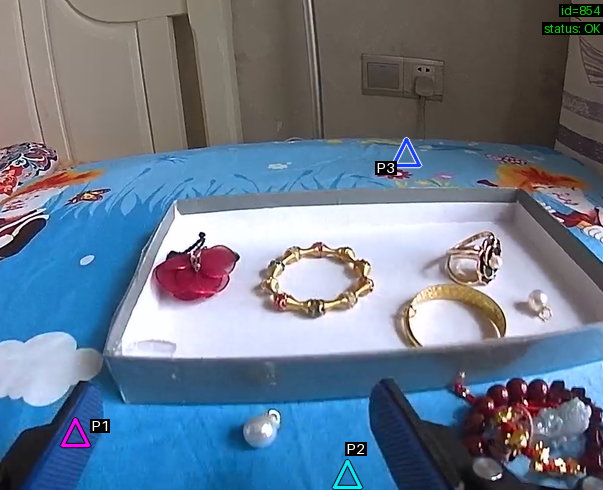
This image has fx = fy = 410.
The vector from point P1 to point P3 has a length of 500 mm.
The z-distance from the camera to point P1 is 85 mm.
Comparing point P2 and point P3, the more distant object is point P3.
